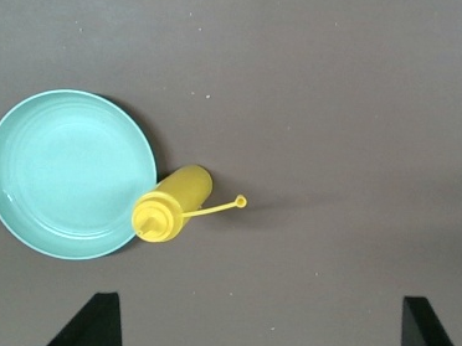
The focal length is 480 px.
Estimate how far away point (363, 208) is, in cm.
56.7
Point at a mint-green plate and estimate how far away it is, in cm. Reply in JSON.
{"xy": [68, 160], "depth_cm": 56.3}
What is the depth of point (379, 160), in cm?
56.0
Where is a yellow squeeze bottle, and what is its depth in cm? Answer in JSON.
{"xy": [163, 211], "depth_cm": 41.8}
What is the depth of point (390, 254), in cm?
57.3
